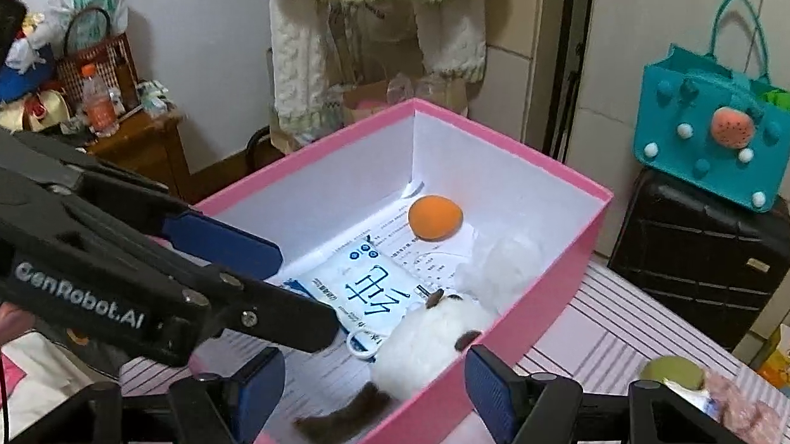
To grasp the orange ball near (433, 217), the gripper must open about 48 mm.
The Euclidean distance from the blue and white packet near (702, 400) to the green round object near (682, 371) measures 33 mm.
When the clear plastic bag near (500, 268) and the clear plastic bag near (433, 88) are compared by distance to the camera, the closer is the clear plastic bag near (500, 268).
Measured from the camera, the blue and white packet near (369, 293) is 362 mm away.
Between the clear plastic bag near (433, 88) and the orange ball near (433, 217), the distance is 770 mm.
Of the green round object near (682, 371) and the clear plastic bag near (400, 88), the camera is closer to the green round object.
